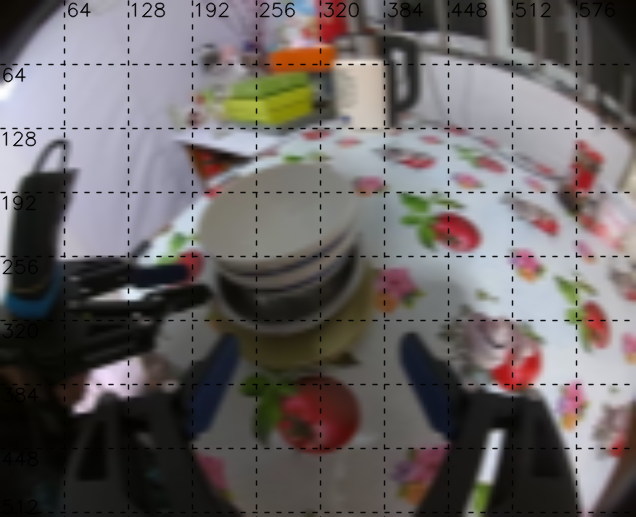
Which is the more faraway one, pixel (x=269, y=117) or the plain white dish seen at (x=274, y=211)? Pixel (x=269, y=117).
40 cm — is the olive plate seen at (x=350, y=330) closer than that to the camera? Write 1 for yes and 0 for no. 1
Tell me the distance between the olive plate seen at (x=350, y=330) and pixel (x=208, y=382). 12.7 cm.
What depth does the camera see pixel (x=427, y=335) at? 19.5 cm.
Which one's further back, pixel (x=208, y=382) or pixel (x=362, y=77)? Pixel (x=362, y=77).
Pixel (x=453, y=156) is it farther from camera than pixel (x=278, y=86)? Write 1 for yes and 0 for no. 0
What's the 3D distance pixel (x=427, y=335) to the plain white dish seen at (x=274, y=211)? 16.3 cm.
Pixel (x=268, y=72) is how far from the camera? 66.3 cm.
